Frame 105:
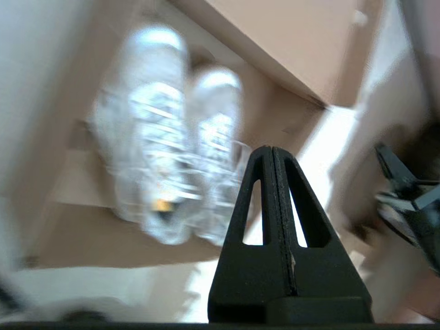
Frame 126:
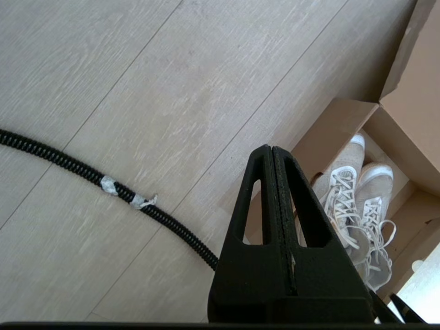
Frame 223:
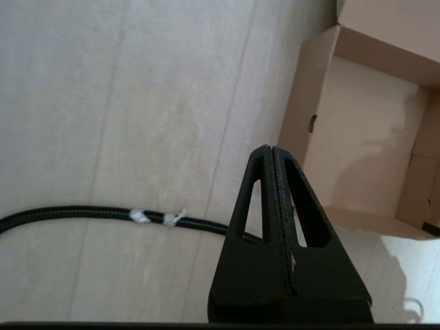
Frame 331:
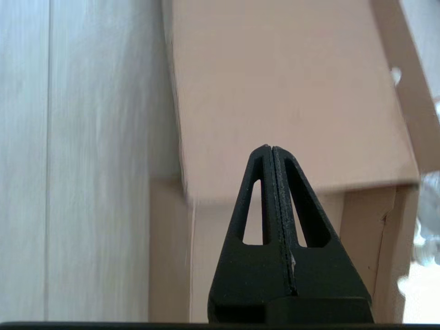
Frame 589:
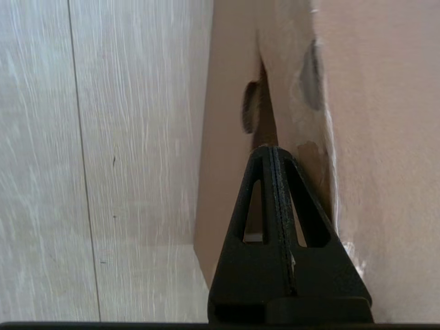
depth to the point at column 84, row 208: 298 millimetres
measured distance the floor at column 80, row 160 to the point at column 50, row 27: 115 millimetres
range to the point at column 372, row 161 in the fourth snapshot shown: 312 millimetres
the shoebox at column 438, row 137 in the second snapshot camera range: 507 millimetres
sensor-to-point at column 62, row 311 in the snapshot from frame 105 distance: 528 millimetres
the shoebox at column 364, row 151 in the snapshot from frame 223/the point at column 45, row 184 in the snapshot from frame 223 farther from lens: the shoebox at column 364, row 151 in the snapshot from frame 223
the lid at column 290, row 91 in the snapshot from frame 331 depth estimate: 295 millimetres
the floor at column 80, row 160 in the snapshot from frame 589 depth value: 288 millimetres
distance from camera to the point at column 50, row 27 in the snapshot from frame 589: 259 millimetres
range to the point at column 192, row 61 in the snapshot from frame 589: 299 millimetres
